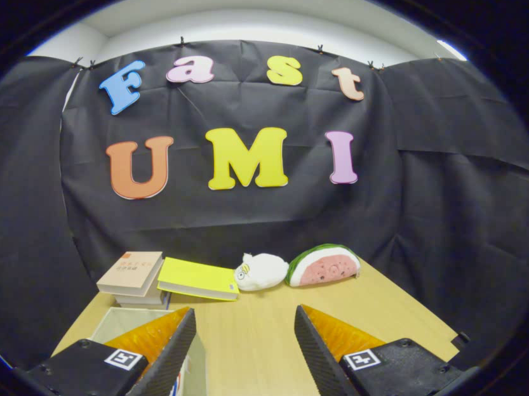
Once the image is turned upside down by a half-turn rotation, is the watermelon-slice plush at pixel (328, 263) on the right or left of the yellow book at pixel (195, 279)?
left

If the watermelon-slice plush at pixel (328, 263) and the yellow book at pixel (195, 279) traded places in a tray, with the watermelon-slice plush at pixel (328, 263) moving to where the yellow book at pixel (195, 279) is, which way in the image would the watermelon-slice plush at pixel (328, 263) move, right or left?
left

